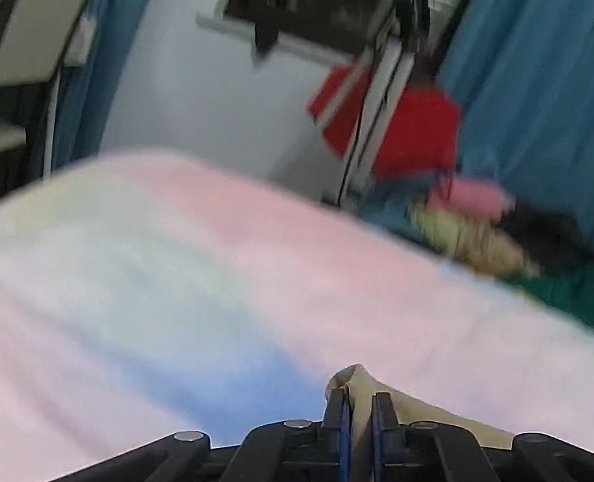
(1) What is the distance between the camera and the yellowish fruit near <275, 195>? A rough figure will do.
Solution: yellowish fruit not found
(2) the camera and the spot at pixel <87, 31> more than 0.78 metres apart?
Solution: yes
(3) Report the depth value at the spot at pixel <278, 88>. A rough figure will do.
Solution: 1.6 metres
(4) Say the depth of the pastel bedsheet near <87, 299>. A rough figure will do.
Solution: 0.2 metres
